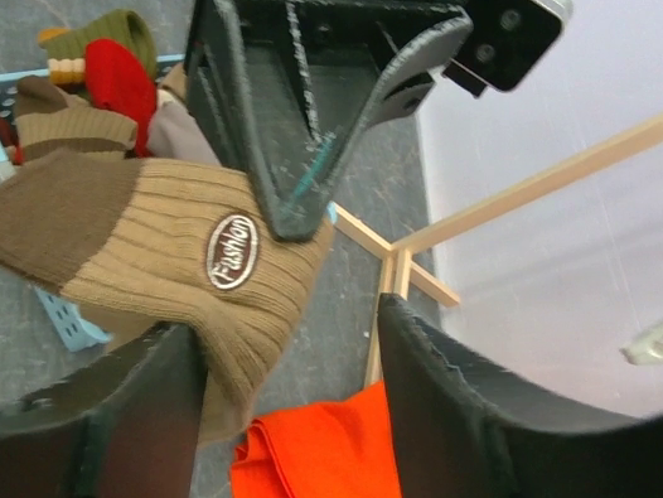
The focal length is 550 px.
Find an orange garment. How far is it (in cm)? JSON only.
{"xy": [311, 473], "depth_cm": 50.4}
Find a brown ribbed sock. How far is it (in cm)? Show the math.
Location: (151, 243)
Edge pixels: (51, 156), (284, 347)
Apparent size = √((284 - 51)² + (347 - 156)²) = 301 px
True size ≈ 7.7 cm
Distance = focal length · true size / apparent size = 550 · 7.7 / 301 = 14.1 cm
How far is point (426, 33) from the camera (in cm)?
19.1
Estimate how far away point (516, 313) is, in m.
0.71
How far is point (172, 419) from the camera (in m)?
0.10
